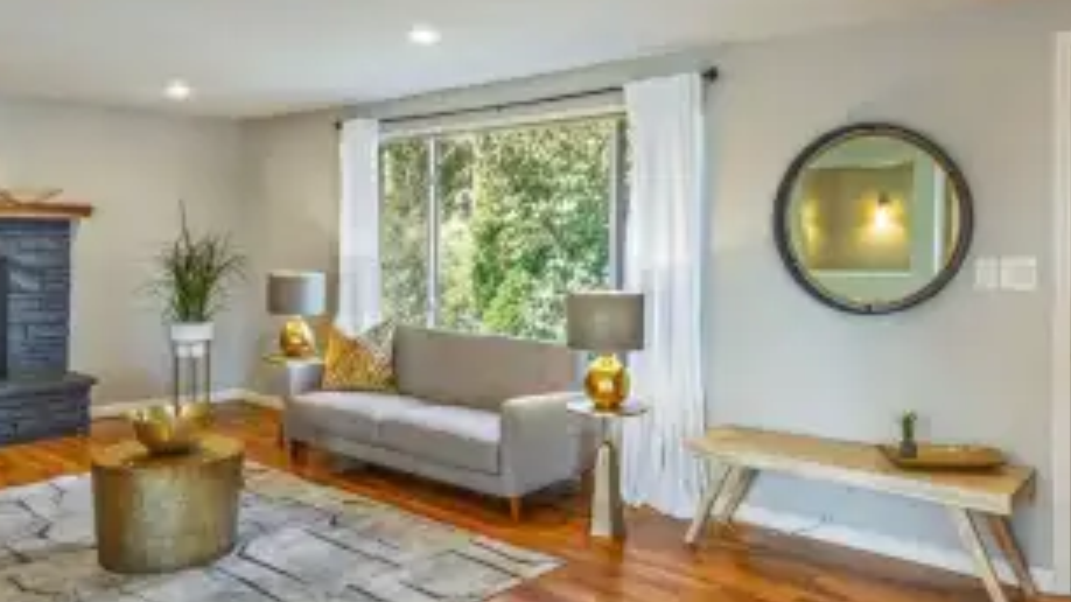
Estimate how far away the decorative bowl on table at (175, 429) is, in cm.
376.6
